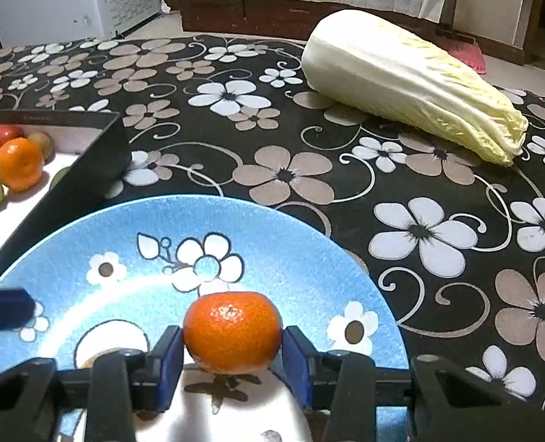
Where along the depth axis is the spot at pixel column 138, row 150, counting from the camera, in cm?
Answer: approx. 30.4 cm
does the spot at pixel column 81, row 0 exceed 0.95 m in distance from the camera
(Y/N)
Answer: Y
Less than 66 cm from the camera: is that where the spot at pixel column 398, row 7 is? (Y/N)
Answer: N
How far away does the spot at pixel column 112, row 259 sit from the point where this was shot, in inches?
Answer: approx. 8.3 in
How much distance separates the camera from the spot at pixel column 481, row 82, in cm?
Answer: approx. 28.7 cm
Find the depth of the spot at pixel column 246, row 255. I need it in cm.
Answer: approx. 21.3 cm
